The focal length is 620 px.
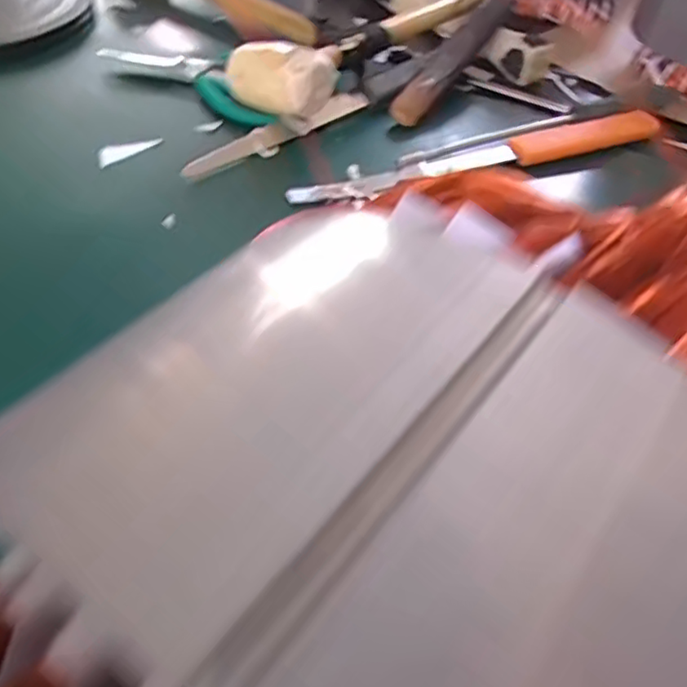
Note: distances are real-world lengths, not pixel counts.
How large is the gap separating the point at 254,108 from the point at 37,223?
0.17 m

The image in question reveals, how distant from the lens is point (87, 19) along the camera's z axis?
568 millimetres

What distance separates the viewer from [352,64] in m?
0.47

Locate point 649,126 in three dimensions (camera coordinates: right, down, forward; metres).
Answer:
(0.230, -0.163, 0.469)

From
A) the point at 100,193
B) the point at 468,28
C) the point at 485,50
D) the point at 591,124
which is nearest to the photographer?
the point at 100,193

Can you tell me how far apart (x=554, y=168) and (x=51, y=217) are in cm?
34.4

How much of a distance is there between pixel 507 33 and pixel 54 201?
0.40m

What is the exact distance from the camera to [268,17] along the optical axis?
1.798 feet

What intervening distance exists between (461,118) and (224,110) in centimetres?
18.6

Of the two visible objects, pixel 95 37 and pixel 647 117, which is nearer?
pixel 647 117

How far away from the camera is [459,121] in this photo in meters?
0.49

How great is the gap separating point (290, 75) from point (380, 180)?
0.298 feet

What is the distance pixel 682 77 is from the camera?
53.4 centimetres

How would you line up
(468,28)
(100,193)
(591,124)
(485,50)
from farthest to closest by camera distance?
(485,50), (468,28), (591,124), (100,193)

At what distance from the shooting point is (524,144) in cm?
44.1

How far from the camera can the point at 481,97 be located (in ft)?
1.70

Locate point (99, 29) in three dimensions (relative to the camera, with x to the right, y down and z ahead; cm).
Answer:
(-21.8, -28.1, 55.9)

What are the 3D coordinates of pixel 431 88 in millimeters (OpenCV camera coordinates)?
(67, -195, 477)

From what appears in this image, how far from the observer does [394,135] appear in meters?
0.47

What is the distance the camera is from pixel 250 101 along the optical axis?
44.2 centimetres

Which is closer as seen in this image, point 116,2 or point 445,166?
point 445,166

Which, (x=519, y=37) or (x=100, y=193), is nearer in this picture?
(x=100, y=193)

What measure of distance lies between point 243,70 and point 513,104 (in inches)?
8.90
